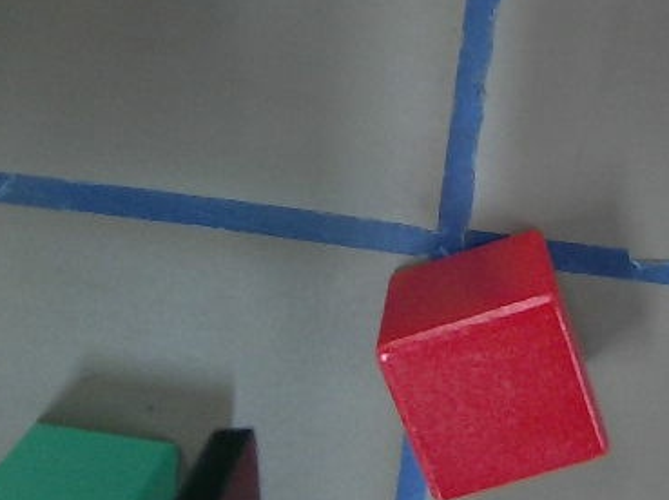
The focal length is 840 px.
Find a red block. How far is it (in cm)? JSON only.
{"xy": [481, 365], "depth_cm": 21.5}
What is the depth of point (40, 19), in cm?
24.7
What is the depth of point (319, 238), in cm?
26.1
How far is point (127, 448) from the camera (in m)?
0.272
